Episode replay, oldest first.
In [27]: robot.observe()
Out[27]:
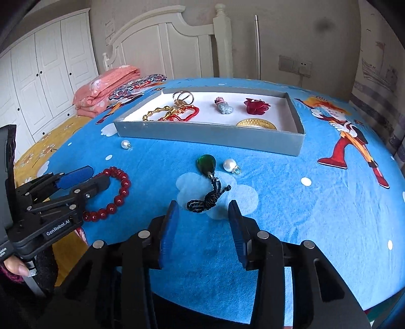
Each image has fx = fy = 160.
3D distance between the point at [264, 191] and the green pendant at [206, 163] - 6.6 centimeters
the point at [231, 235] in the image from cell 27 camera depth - 11.3 centimeters
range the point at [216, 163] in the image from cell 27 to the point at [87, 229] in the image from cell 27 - 16.2 centimeters
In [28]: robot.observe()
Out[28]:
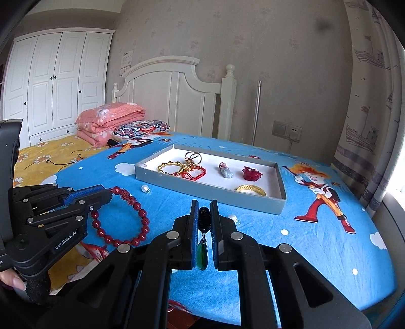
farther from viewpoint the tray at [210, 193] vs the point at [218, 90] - the point at [218, 90]
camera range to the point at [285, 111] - 76.3 centimeters
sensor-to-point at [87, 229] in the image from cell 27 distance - 12.2 centimeters
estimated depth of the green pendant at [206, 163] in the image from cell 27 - 16.7 centimeters
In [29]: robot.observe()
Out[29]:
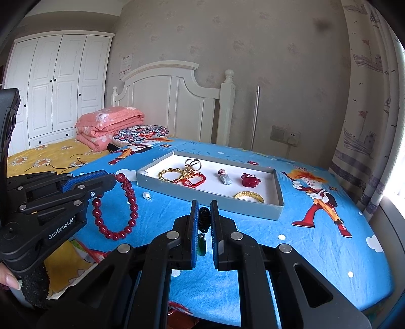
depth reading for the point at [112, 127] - 104.2 centimeters
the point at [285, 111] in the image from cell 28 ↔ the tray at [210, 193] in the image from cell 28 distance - 77.0 centimeters
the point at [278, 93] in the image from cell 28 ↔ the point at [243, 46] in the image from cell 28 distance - 38.7 centimeters
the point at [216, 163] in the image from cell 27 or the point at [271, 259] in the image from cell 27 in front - the point at [271, 259] in the image from cell 27
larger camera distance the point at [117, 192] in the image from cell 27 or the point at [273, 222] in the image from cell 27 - the point at [117, 192] in the image from cell 27
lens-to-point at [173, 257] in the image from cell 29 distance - 6.2 centimeters
